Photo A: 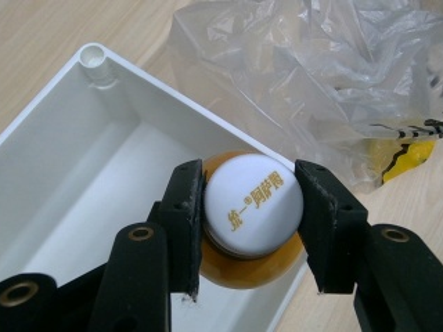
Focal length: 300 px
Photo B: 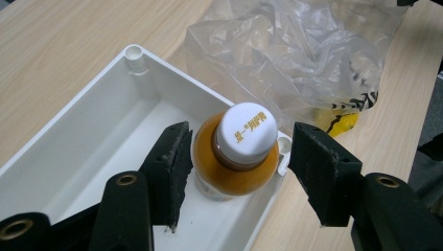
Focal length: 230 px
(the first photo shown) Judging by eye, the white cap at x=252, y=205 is 3.5 inches from the camera.
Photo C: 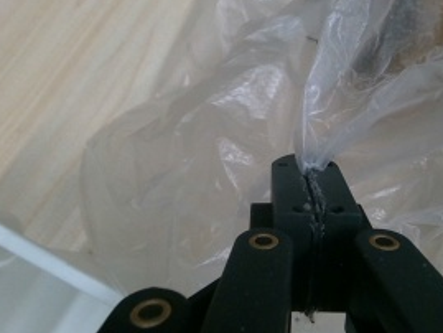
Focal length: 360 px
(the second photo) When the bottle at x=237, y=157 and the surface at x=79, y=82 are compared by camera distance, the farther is the surface at x=79, y=82.
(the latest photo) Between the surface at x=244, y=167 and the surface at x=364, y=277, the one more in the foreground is the surface at x=364, y=277.
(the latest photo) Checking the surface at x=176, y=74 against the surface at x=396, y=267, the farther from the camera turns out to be the surface at x=176, y=74.
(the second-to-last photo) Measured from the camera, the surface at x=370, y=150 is 11.7 inches away.
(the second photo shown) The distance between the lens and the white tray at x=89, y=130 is 9.3 inches.
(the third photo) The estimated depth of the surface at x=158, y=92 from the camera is 8.5 inches.
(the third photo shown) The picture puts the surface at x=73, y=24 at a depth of 8.9 inches.
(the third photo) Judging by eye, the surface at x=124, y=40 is 8.8 inches from the camera.
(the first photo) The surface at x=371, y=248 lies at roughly 2.7 inches from the camera.
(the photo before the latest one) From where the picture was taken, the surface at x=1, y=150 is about 10.3 inches away.
